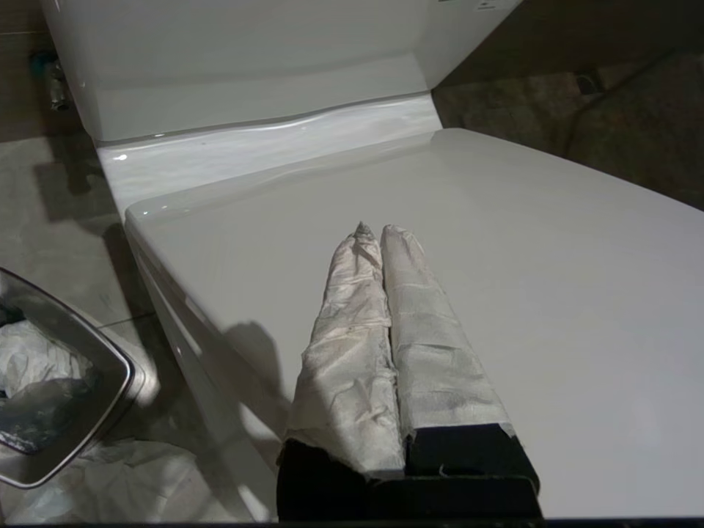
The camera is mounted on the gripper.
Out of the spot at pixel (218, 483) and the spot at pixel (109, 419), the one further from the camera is the spot at pixel (218, 483).
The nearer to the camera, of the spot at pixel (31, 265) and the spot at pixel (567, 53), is the spot at pixel (31, 265).
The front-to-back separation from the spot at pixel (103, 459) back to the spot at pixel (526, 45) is 0.365 m.
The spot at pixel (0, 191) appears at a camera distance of 0.803 m.
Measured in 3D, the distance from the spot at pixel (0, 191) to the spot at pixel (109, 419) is 0.541 m.
